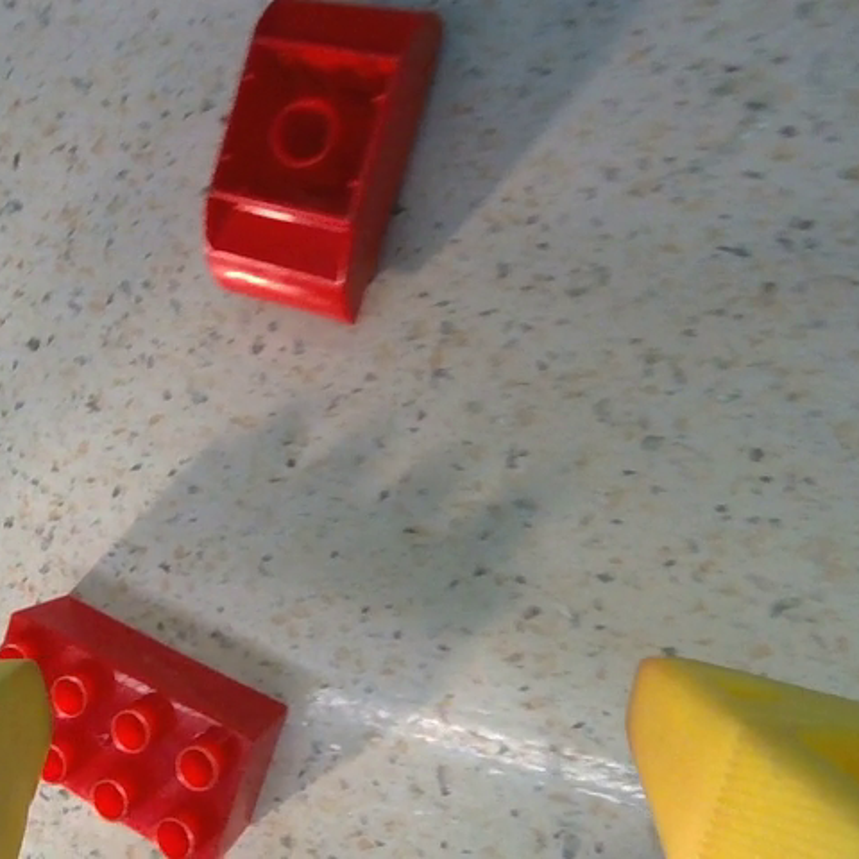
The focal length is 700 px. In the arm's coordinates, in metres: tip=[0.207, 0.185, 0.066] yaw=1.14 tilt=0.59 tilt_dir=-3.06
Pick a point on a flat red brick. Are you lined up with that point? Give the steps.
Flat red brick: pixel (142, 725)
Spot straight below the gripper: (421, 614)
Offset right in the picture ≈ -0.054 m
Offset up in the picture ≈ -0.021 m
Picture right, in the arm's axes = (cos(yaw), sin(yaw)) = (cos(1.14), sin(1.14)) = (0.418, 0.909)
Picture up, in the arm's axes = (-sin(yaw), cos(yaw)) = (-0.909, 0.418)
Move = offset right × picture right + offset up × picture up = -0.054 × (0.418, 0.909) + (-0.021) × (-0.909, 0.418) = (-0.003, -0.058) m
Goal = tip + move = (0.207, 0.185) + (-0.003, -0.058) = (0.204, 0.127) m
Length of the move = √((-0.003)² + (-0.058)²) = 0.058 m
Lined up (within 0.02 m)? 0.058 ≥ 0.02, so no
